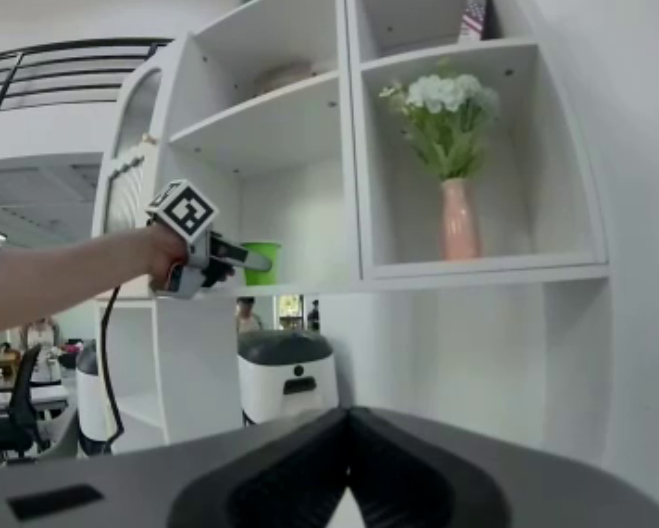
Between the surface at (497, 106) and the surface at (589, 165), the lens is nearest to the surface at (589, 165).
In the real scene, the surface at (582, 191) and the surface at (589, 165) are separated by 31mm, point to point.
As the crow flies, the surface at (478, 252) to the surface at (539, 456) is 351mm.
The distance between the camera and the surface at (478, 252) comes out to 364mm.
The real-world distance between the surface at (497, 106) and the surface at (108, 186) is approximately 858mm.
